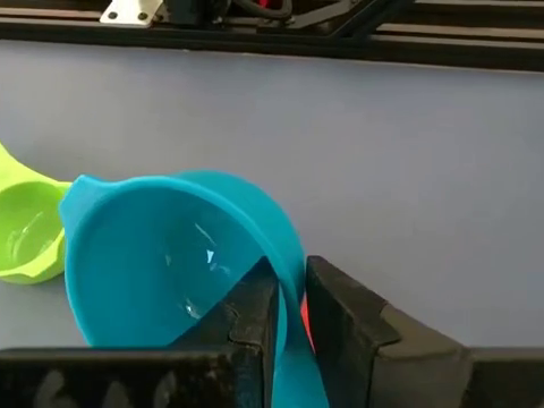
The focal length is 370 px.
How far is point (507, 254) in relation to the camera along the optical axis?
218 millimetres

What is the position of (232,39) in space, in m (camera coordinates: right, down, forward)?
(-0.034, -0.143, 0.318)

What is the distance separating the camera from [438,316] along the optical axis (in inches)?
7.92

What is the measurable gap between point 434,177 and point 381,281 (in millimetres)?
85

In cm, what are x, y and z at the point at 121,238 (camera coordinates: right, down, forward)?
(-5.5, 1.3, 13.1)

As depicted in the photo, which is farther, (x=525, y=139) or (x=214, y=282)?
(x=525, y=139)

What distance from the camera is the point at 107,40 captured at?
0.337 meters

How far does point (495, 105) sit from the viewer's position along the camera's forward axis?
0.908 feet

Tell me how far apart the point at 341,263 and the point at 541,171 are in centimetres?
14.9

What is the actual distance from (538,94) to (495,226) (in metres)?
0.126

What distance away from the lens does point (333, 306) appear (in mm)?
78

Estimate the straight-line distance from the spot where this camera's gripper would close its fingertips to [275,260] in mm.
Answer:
18

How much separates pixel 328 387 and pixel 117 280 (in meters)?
0.087

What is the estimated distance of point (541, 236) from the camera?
222 mm

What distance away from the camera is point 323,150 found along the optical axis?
0.264 meters

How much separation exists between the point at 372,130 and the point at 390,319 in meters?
0.223

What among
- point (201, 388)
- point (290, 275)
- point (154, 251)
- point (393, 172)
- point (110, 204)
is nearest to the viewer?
point (201, 388)

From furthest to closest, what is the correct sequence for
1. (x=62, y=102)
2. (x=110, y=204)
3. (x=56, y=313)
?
(x=62, y=102)
(x=56, y=313)
(x=110, y=204)

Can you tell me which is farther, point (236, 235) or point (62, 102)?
point (62, 102)

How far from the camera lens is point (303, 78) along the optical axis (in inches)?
11.94

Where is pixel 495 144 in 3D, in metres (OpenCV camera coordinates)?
(0.155, -0.041, 0.259)

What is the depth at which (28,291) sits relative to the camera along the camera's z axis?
0.719 feet

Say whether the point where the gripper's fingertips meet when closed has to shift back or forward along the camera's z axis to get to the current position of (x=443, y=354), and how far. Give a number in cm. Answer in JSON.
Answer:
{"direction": "back", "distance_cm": 6.8}

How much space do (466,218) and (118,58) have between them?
315 millimetres

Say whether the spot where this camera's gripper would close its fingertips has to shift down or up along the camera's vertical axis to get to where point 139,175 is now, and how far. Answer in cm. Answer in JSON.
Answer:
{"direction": "up", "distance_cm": 4.1}

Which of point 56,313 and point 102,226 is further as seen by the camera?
point 56,313

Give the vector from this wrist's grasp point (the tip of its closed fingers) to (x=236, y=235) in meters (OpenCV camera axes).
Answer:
(-0.021, -0.007, 0.039)
